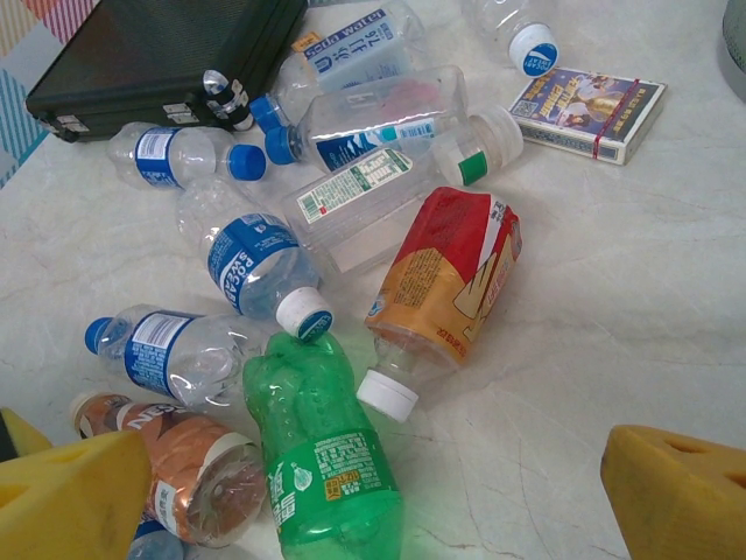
Input: Claim one: the green bottle at pixel x=321, y=467 sits left of the red-and-orange bottle at pixel x=449, y=286. Claim two: the green bottle at pixel x=321, y=467 sits right of the red-and-orange bottle at pixel x=449, y=286. Which claim is true, the second claim or the first claim?
Output: The first claim
Input: Which direction, right or left, would you tug the printed box at pixel x=589, y=111 to get it farther from the middle of the image?
Output: Right
Input: With x set to the red-and-orange bottle at pixel x=449, y=286's center column, would img[:, :x] contain the green bottle at pixel x=321, y=467's center?
Output: Yes
Input: To centre the printed box at pixel x=589, y=111 by extending the frame, which side should I extend, left or right?
Output: Right
